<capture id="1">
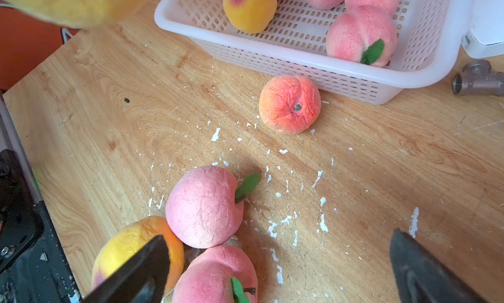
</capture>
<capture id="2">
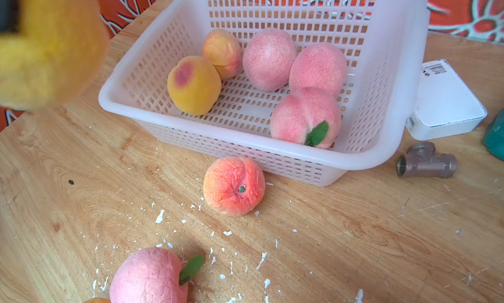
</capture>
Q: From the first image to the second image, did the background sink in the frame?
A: yes
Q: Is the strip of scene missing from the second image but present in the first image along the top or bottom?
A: bottom
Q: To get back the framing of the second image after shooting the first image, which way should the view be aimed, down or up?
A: up
